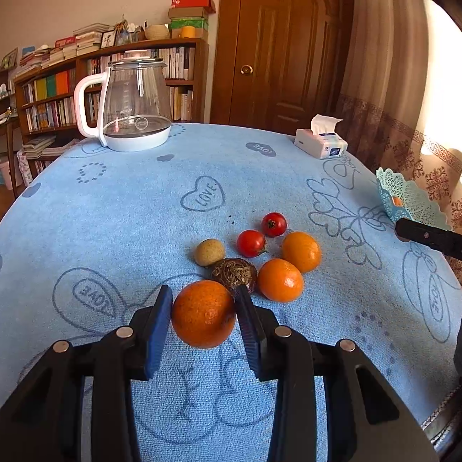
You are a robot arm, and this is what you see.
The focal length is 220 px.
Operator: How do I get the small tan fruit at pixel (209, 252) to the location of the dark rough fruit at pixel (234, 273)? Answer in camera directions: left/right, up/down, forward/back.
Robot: Right 2.0cm, then down 1.6cm, then back 1.9cm.
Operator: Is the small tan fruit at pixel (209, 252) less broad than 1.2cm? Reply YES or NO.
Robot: NO.
